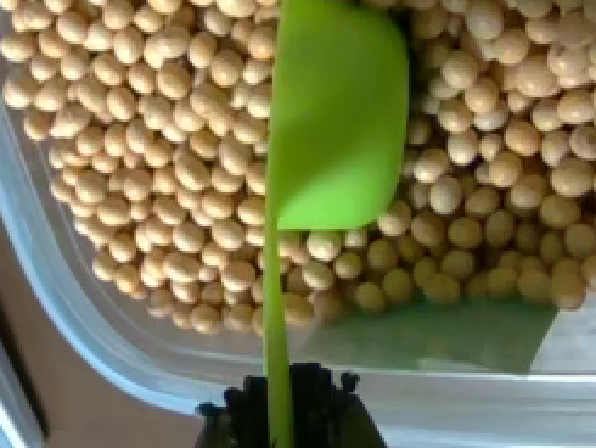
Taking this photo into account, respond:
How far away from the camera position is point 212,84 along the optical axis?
6.08 inches

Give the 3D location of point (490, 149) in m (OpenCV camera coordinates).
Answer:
(0.034, -0.013, 0.143)

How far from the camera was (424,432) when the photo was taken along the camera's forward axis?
0.132 meters

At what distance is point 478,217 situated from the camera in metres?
0.149

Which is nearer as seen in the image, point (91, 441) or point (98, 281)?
point (98, 281)

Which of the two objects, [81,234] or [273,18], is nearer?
[273,18]

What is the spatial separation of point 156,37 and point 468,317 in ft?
0.262

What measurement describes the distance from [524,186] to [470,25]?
3.0 centimetres

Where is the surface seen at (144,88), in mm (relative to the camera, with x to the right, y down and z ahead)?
(-31, -28, 159)

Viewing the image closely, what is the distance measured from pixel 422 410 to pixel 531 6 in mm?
68

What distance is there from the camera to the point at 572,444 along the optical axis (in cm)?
11.5

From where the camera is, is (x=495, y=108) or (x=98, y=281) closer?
(x=495, y=108)

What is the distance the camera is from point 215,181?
163 mm

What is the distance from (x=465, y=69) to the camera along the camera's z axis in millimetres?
138

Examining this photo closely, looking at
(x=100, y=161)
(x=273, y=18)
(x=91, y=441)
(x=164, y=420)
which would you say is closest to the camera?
(x=273, y=18)

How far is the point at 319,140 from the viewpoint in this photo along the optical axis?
13.3cm

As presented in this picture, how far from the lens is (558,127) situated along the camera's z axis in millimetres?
138

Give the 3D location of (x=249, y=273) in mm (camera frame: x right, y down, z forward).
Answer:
(-10, 10, 168)

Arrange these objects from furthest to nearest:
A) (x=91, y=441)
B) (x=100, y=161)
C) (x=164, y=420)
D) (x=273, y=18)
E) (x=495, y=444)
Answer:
(x=91, y=441) → (x=164, y=420) → (x=100, y=161) → (x=273, y=18) → (x=495, y=444)

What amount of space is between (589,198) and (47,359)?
0.261 metres

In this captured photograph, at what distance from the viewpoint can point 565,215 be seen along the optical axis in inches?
5.42

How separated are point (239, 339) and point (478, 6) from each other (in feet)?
0.271

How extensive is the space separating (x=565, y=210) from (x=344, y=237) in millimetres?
43
